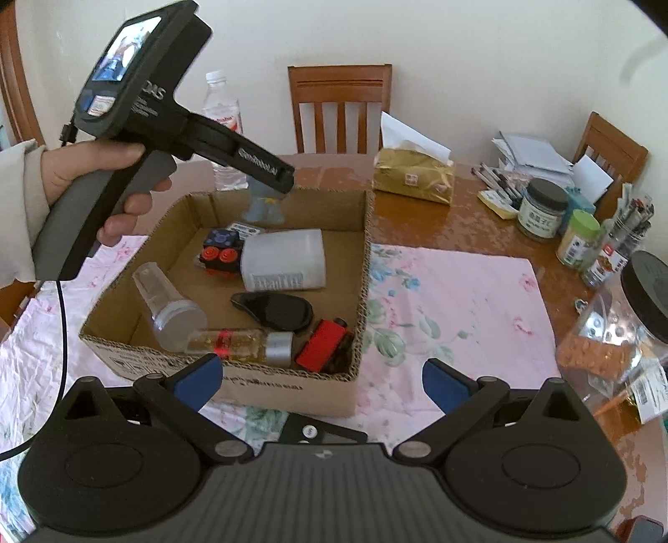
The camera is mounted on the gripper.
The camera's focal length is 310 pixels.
In this photo, does the spot at 473,103 lie less than 180 cm from the point the shot was taken from?
yes
What's the depth to the spot at 153,370 in centimetres?
23 cm
Is the distance from the camera to the spot at 371,118 smaller than the distance from the camera to the spot at 201,147?
no
the spot at 122,139 or the spot at 178,255 nearer to camera
the spot at 122,139
Find the real distance, not the image one, between the spot at 201,147 and the spot at 371,118. In centimetres, please.
109 cm
distance camera the spot at 87,224
In centimetres, please.
15 cm
What's the spatial distance between the spot at 153,370 and the spot at 87,224 in centimetres?
14 cm
